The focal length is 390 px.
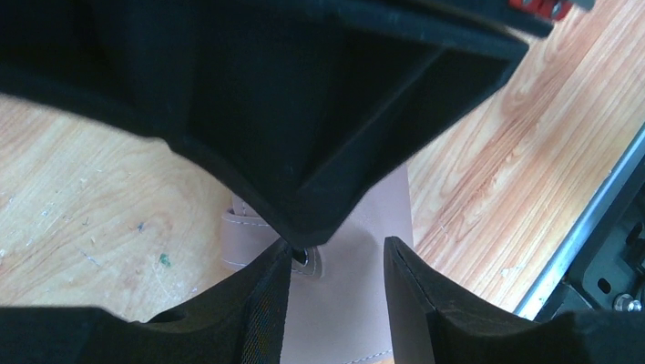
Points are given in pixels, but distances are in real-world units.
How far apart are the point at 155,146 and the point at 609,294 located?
0.249 m

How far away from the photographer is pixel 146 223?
161 millimetres

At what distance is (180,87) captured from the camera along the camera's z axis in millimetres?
46

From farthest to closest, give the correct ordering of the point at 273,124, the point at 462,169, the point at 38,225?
1. the point at 462,169
2. the point at 38,225
3. the point at 273,124

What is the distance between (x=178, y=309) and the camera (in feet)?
0.259

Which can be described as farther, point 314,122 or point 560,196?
point 560,196

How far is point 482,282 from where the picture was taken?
0.653 feet

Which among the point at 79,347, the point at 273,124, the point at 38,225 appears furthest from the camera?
the point at 38,225

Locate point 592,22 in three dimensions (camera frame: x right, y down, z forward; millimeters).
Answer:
(150, -89, 211)

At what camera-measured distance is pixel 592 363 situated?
0.098 feet

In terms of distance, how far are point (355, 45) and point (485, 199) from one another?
0.156 metres

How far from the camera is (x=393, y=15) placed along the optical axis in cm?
4.6

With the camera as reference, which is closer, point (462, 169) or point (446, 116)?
point (446, 116)

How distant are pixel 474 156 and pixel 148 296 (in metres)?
0.163

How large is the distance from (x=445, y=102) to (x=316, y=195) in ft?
0.116

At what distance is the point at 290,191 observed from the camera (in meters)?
0.086

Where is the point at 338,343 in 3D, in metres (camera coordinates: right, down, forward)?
(0.007, 0.071, 0.170)

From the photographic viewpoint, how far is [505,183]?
0.658 feet

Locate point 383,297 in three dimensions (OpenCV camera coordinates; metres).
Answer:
(0.028, 0.053, 0.177)

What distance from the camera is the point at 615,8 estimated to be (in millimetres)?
214
